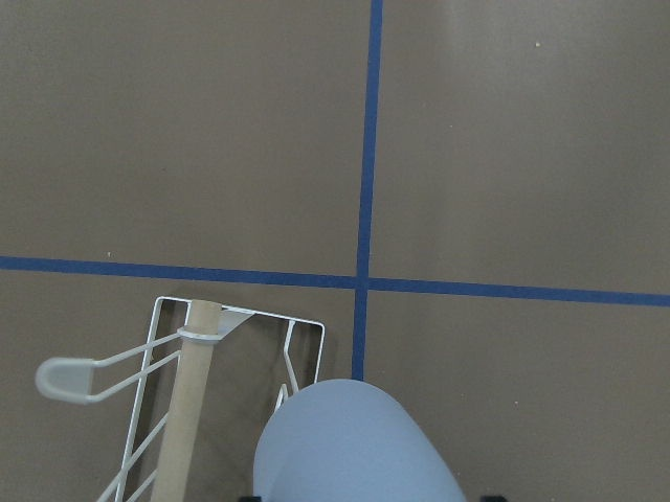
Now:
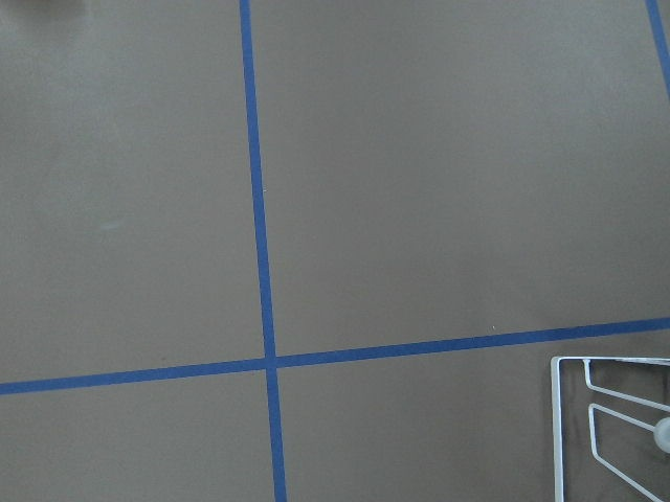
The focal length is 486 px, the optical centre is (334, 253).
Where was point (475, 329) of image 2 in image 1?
[85, 252]
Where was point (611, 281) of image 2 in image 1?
[246, 224]
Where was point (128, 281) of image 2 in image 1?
out of view
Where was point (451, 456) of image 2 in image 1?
[28, 384]
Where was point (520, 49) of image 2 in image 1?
out of view
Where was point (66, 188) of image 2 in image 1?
out of view
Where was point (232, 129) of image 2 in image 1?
out of view
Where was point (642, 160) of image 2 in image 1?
[313, 97]
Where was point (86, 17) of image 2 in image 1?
out of view
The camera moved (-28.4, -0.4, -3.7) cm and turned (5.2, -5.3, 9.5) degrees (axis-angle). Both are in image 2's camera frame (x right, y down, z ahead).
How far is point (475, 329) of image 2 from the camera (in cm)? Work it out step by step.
In image 1: (85, 252)
Lens distortion: small
Without the rotation = (85, 252) rotated by (-5.2, 5.3, -9.5) degrees = (144, 331)
Disparity in x = 144 − 475 = -331 px
Pixels from centre = 144 − 334 = -190 px
Depth = (focal length × move right − pixels from centre × move ahead) / disparity = (486 × (-28.4) − (-190) × (-3.7)) / (-331) = (-13802.4 − 703) / (-331) = -14505.4 / (-331) = 43.8 cm
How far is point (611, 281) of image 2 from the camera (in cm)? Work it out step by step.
In image 1: (246, 224)
Lens distortion: small
Without the rotation = (246, 224) rotated by (-5.2, 5.3, -9.5) degrees = (292, 279)
Disparity in x = 292 − 611 = -319 px
Pixels from centre = 292 − 334 = -42 px
Depth = (focal length × move right − pixels from centre × move ahead) / disparity = (486 × (-28.4) − (-42) × (-3.7)) / (-319) = (-13802.4 − 155.4) / (-319) = -13957.8 / (-319) = 43.8 cm
